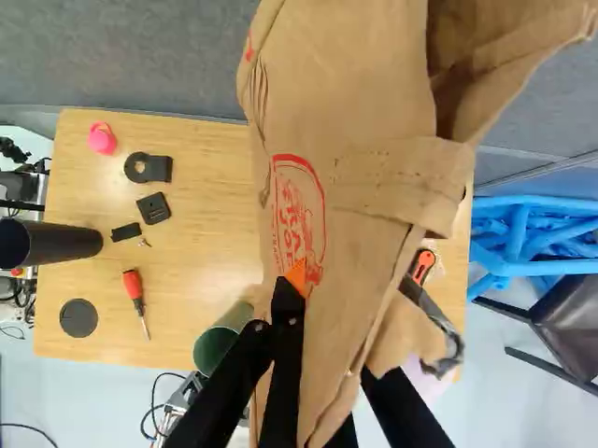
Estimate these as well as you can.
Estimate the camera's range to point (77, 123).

53.0 cm

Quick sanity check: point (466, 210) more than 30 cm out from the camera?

yes

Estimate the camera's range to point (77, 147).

52.9 cm

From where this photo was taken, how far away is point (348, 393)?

8.6 cm

